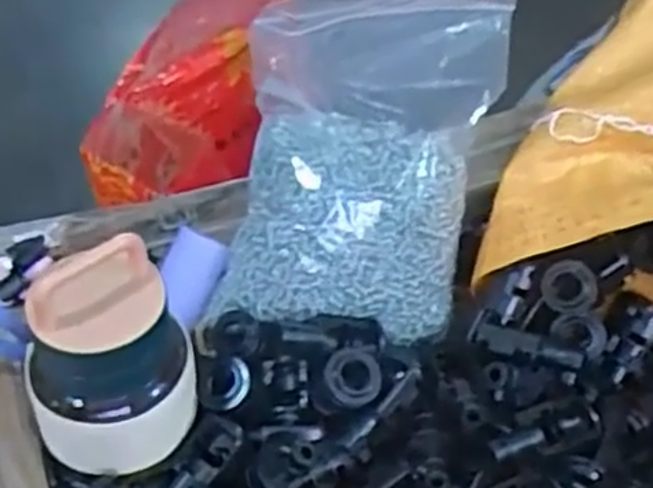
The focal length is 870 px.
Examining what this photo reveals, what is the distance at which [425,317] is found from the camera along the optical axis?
0.47m

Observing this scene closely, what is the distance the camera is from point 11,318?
1.520ft

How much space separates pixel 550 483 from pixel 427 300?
11.0 centimetres

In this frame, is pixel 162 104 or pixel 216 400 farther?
pixel 162 104

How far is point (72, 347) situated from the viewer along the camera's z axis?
356 millimetres

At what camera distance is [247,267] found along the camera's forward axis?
0.46 m

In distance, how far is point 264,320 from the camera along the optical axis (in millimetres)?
459

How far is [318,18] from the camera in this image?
43.8 cm

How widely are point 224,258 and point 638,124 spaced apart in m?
0.23

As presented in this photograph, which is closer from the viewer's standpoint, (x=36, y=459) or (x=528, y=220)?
(x=36, y=459)

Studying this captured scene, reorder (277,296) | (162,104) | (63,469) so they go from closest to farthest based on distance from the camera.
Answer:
1. (63,469)
2. (277,296)
3. (162,104)

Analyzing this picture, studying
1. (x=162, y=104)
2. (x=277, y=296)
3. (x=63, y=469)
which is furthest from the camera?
(x=162, y=104)

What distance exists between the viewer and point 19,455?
1.386ft

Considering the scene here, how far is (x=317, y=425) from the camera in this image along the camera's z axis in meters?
0.43

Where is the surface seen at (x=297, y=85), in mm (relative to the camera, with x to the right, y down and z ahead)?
(-16, -85, 466)

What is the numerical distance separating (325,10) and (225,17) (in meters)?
0.47

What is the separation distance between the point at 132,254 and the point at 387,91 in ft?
0.63

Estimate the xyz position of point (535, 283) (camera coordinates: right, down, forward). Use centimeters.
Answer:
(11.1, 2.1, 47.2)

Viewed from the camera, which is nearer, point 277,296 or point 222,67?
point 277,296

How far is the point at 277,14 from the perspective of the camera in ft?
1.39

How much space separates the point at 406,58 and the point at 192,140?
0.33m

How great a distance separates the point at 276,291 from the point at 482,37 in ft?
0.61

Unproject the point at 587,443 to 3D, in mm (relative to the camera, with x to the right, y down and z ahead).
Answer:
(120, 92, 412)
